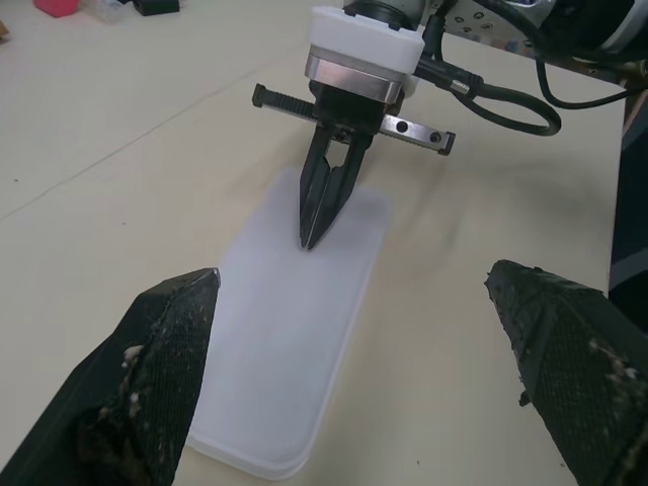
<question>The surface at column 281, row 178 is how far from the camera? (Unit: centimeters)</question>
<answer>Its depth is about 32.6 cm.</answer>
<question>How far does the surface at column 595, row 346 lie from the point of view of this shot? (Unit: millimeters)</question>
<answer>Roughly 64 mm from the viewpoint.</answer>
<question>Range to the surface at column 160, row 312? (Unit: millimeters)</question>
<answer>The camera is 70 mm from the surface at column 160, row 312.</answer>
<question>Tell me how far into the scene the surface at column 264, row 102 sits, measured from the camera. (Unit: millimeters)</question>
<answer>Its depth is about 278 mm.</answer>
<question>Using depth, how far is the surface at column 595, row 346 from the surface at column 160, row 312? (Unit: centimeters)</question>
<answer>Around 7.2 cm.</answer>
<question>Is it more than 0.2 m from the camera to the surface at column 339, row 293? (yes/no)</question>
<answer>yes</answer>
